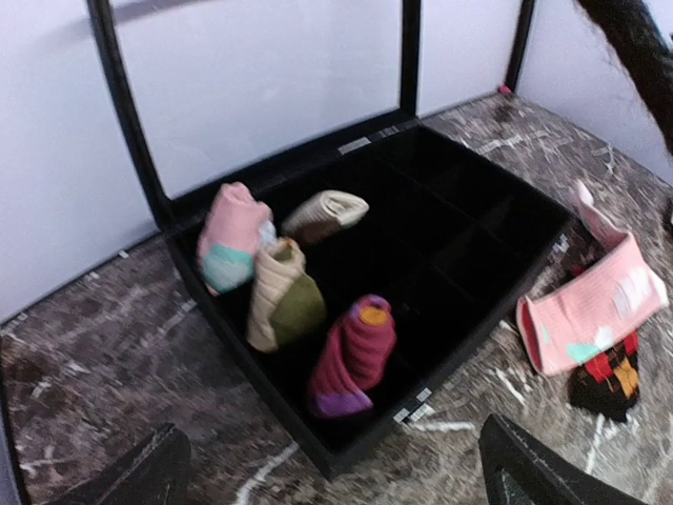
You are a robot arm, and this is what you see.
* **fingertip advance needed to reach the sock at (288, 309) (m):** 0.164
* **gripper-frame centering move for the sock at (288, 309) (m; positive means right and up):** -0.032, -0.059
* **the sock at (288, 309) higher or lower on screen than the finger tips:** higher
